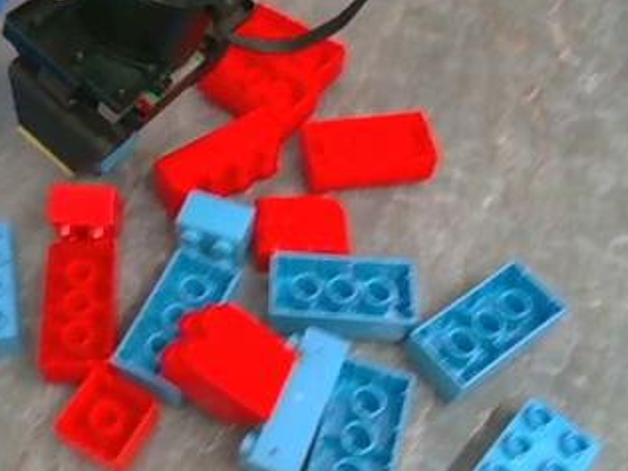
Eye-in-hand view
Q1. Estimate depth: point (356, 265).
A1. 14.4 inches

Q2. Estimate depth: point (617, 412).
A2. 14.2 inches

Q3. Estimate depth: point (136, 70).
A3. 12.2 inches

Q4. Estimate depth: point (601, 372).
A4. 14.6 inches

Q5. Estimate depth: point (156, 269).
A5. 14.9 inches

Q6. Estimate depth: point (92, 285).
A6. 13.7 inches

